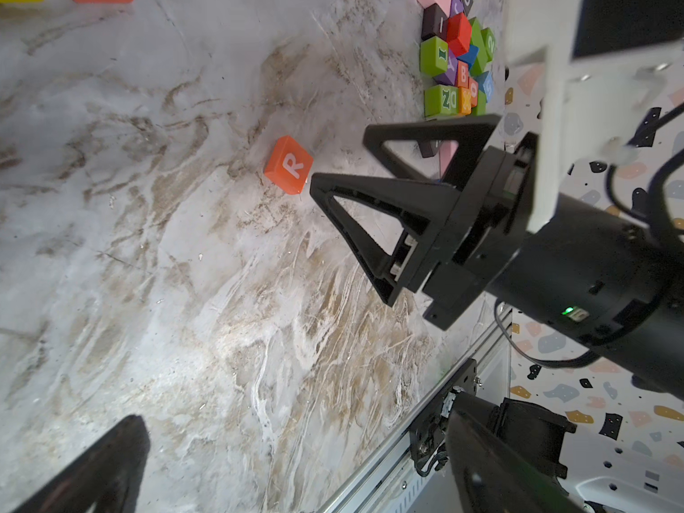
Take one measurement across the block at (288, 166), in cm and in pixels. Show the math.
Real size ≈ 3.5 cm
Endpoints: (279, 187), (299, 144)
Size in the image = sqrt((299 - 279)^2 + (187 - 144)^2) = 47 px
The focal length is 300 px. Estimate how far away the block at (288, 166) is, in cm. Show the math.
Depth = focal length * real size / size in the image = 300 * 3.5 / 47 = 22.3 cm
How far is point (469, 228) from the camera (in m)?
0.125
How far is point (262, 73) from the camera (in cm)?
21.7
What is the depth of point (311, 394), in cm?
28.1
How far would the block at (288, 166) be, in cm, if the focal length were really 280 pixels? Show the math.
Depth = focal length * real size / size in the image = 280 * 3.5 / 47 = 20.9 cm
